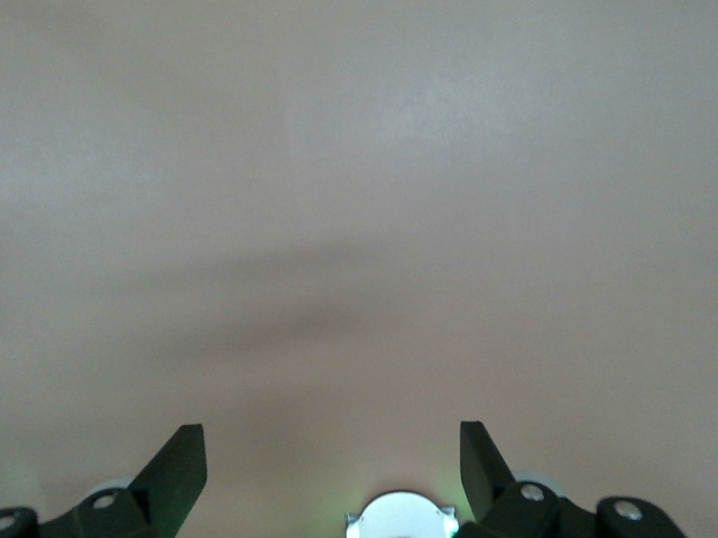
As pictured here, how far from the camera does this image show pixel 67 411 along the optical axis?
2.316 feet

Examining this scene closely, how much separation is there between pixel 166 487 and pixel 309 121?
545mm

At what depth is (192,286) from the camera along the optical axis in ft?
2.15

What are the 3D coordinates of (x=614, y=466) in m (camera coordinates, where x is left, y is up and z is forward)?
(-0.412, -0.320, 0.701)

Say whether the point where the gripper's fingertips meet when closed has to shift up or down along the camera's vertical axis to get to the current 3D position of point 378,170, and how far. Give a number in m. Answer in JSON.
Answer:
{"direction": "up", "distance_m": 0.200}

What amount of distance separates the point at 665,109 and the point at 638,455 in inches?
20.91

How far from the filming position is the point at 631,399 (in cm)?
67.4

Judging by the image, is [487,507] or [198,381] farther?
[198,381]

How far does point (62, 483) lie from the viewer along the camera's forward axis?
28.93 inches

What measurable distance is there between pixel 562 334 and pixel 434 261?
0.23 meters

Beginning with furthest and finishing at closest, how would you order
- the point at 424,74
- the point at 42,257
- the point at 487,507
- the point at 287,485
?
the point at 287,485
the point at 42,257
the point at 424,74
the point at 487,507

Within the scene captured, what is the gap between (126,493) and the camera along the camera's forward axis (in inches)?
4.11

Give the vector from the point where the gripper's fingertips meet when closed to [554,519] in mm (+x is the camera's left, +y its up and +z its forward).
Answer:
(-54, 4, -68)

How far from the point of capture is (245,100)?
59.1cm

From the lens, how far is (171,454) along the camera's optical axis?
5.01 inches

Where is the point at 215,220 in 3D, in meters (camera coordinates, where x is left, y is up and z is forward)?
(0.212, 0.074, 0.631)

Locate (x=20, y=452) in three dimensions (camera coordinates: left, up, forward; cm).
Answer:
(57.4, -30.6, 72.4)

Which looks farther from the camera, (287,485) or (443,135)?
(287,485)

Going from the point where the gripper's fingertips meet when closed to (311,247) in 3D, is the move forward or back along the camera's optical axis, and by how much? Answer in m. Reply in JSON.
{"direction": "forward", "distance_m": 0.473}

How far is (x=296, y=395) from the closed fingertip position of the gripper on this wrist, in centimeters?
55.3

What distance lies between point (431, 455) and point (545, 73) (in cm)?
59.6

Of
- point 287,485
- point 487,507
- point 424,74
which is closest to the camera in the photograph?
point 487,507

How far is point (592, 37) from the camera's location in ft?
1.83

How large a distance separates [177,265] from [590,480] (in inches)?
29.32

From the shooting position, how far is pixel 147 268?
650 mm

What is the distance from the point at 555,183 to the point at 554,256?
10.4cm

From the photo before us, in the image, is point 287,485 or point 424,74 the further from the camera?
point 287,485
